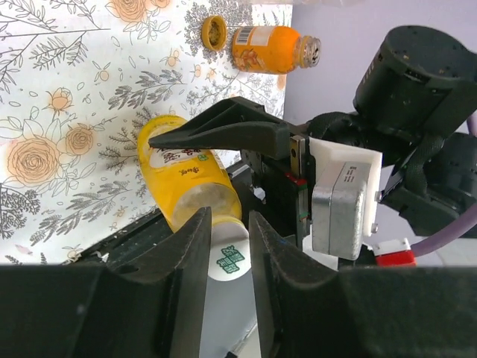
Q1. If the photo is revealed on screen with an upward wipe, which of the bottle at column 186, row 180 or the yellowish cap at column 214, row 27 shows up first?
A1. the bottle

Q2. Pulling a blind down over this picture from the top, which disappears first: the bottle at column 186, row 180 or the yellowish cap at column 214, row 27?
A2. the yellowish cap

